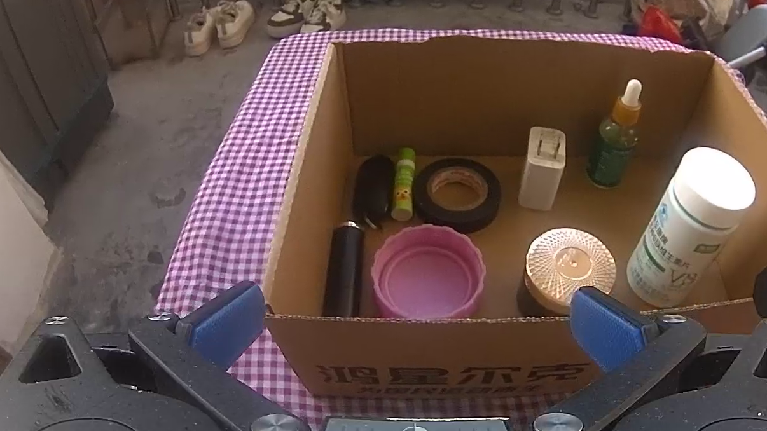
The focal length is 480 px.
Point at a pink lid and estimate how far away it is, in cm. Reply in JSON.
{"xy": [427, 271], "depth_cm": 31.0}
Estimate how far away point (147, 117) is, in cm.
114.7
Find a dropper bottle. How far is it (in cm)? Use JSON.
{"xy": [614, 142], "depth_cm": 33.3}
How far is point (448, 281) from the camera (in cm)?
30.4
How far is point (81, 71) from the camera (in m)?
0.96
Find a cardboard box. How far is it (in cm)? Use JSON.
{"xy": [441, 377], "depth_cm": 22.2}
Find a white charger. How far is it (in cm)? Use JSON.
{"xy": [541, 169], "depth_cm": 32.5}
